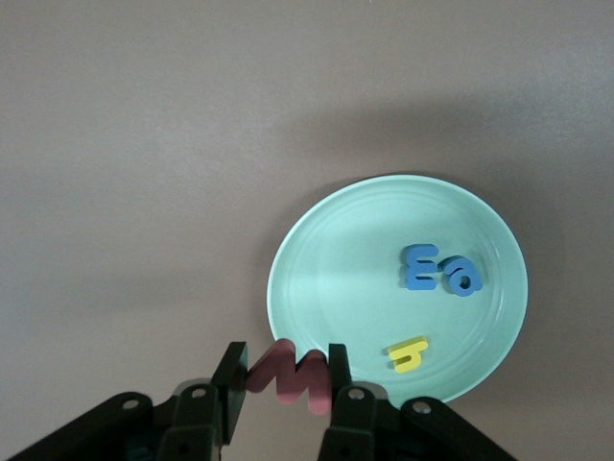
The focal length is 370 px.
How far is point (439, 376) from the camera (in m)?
0.317
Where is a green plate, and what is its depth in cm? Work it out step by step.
Pixel: (338, 290)
Endpoints: (291, 229), (515, 339)
Apparent span = sqrt((515 - 291)^2 + (339 - 229)^2) = 250 px
Physical span: about 19.6 cm
Depth = focal length * physical span / apparent span = 370 * 19.6 / 250 = 29.0 cm
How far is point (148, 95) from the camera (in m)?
0.283
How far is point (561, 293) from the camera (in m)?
0.307
